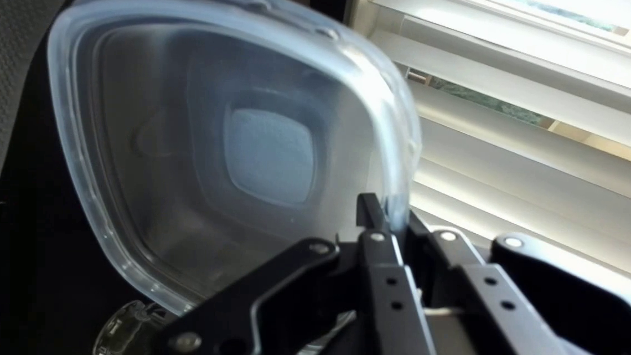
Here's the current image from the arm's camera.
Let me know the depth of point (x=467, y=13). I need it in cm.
63.0cm
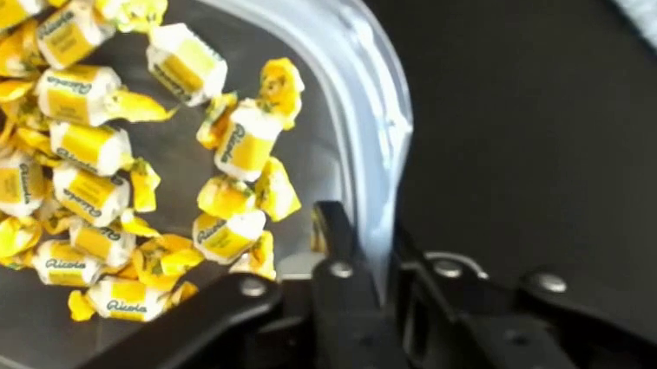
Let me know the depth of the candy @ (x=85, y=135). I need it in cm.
16.9cm
